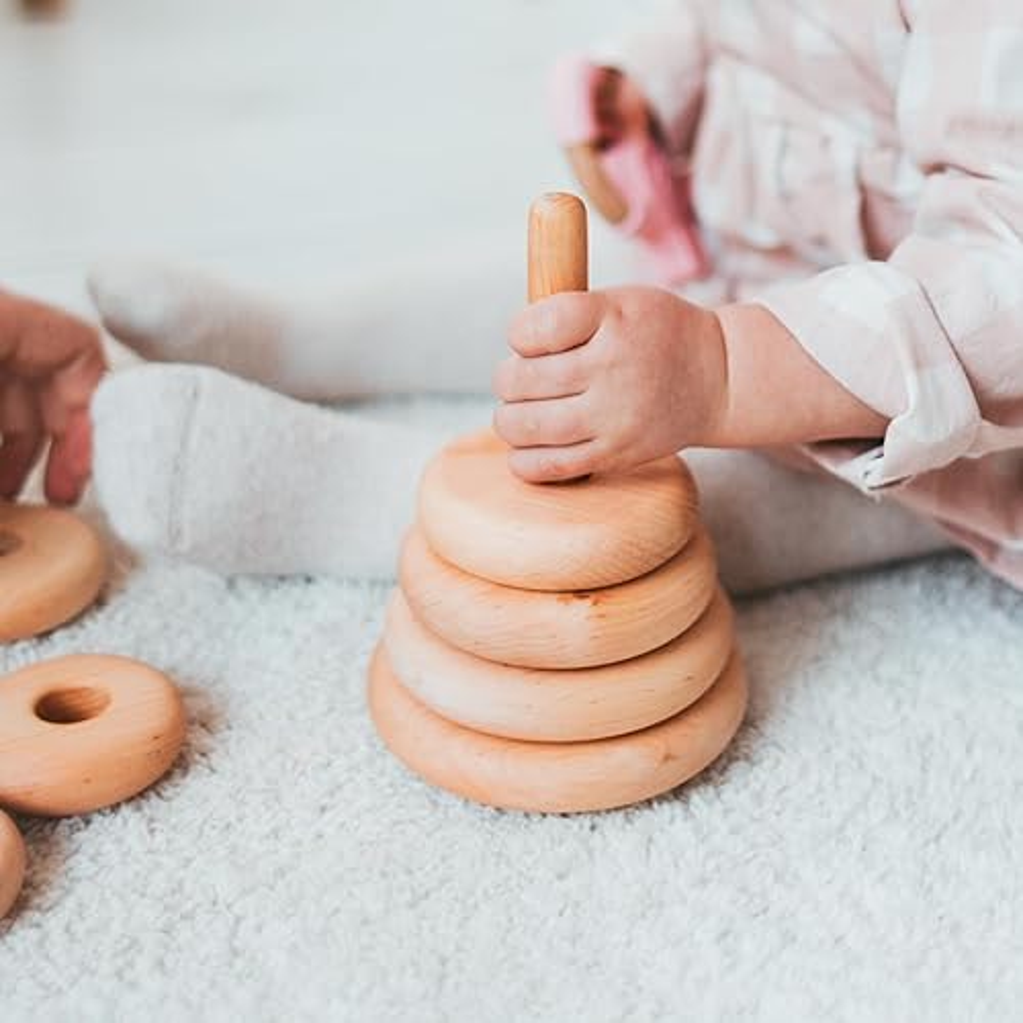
[request] Judging by the image, how wide do you think the rolled sleeve cuff at (882, 369) is? Measure in millimeters. Number only.
[reply] 64
[request] What's the grasp width for the wooden stacking toy at (559, 618)? Measure in millimeters. Number only.
[reply] 97
[request] Compute the real length of the top small wooden ring at (553, 518). Measure in millimeters. Number only.
[reply] 77
[request] What size is the wooden stacking toy at (559, 618) along its longest edge? Measure in millimeters. Number only.
[reply] 171
